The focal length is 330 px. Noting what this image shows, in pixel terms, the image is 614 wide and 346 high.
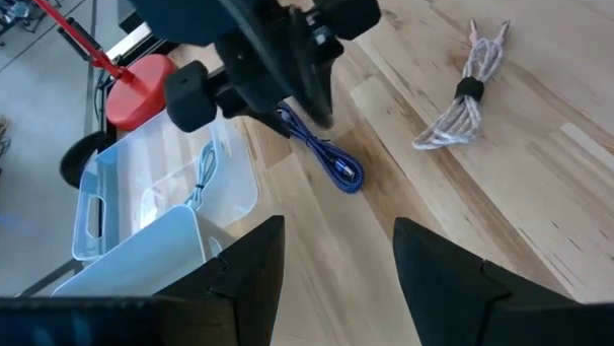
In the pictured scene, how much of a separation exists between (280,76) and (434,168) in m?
0.169

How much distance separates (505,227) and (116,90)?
25.36 inches

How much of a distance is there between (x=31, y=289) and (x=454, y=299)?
2.770 m

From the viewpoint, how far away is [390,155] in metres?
0.324

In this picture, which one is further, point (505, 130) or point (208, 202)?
point (208, 202)

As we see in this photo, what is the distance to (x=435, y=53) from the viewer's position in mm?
355

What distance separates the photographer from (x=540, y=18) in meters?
0.315

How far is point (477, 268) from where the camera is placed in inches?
2.72

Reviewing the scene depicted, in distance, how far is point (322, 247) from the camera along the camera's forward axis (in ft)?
1.026

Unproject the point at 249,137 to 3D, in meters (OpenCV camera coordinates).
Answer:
(-0.074, -0.046, 0.429)

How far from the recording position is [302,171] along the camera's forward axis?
364mm

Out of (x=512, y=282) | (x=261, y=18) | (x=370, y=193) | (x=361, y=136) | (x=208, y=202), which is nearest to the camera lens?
(x=512, y=282)

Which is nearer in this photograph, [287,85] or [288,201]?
[287,85]

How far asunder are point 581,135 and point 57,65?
4.676 m

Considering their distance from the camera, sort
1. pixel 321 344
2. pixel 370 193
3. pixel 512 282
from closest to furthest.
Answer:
pixel 512 282 < pixel 321 344 < pixel 370 193

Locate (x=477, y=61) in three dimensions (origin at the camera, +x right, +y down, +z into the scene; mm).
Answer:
(165, -108, 312)

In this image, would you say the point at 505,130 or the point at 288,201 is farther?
the point at 288,201

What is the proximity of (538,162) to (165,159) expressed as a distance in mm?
458

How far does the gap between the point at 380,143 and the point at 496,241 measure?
14.1 cm

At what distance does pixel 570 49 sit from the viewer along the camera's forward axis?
0.288 meters

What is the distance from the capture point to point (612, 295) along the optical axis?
8.03 inches

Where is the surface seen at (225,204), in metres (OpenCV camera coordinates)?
(-0.097, 0.038, 0.394)

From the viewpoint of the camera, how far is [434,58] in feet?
1.155
